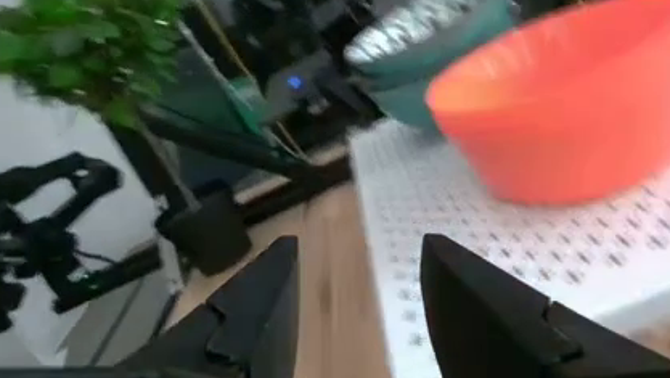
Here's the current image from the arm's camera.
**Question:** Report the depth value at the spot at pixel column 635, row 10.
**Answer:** 24.9 cm

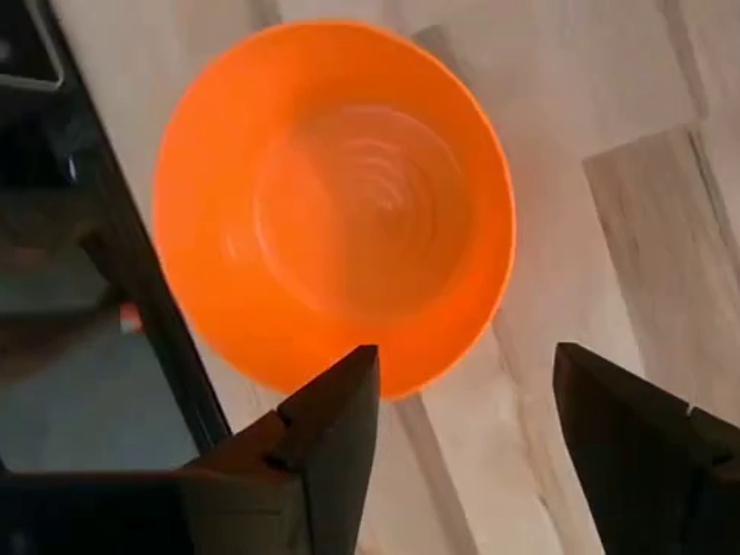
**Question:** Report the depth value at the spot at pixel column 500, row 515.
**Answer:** 20.0 cm

